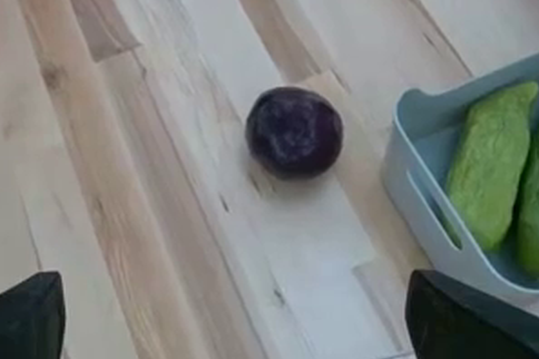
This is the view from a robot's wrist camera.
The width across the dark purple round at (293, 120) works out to 63 millimeters.
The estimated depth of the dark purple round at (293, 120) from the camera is 384 millimeters.
